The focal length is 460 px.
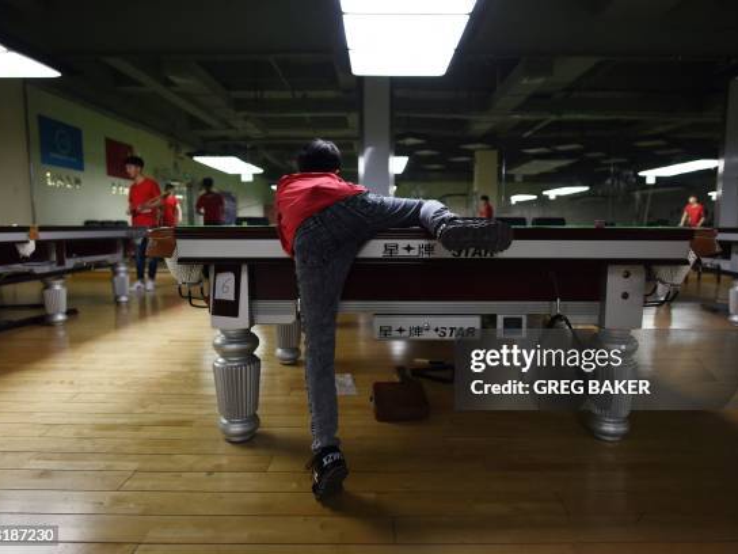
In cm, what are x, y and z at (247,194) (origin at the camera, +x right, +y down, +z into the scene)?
(-492, -334, 1884)

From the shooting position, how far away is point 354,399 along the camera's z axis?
254 cm

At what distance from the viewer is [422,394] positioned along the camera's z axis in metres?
2.42

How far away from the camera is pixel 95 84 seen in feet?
26.2

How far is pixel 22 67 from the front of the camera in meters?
4.58

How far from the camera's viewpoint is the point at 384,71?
434 centimetres

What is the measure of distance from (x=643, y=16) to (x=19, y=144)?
8.85 m

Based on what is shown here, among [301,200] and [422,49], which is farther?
[422,49]

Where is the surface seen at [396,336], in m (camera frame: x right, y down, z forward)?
(0.11, 0.24, 1.84)

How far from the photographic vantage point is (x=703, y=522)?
1452 mm

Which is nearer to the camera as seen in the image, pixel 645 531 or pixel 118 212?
pixel 645 531

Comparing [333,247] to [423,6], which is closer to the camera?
[333,247]

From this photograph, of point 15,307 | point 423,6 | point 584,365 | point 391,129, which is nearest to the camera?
point 584,365

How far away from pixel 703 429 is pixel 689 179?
1692 centimetres

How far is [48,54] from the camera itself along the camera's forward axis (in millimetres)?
4426

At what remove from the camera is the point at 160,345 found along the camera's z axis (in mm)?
3648

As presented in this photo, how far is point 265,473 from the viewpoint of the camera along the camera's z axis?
178 centimetres

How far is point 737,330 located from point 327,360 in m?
4.26

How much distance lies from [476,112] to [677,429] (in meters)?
7.61

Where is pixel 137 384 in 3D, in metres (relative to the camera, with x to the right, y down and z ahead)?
(-1.37, 0.64, 2.76)

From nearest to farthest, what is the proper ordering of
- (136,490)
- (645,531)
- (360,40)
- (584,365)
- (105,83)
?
(645,531) < (136,490) < (584,365) < (360,40) < (105,83)

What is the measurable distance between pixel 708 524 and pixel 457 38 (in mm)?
3319

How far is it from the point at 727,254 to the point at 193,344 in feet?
16.5
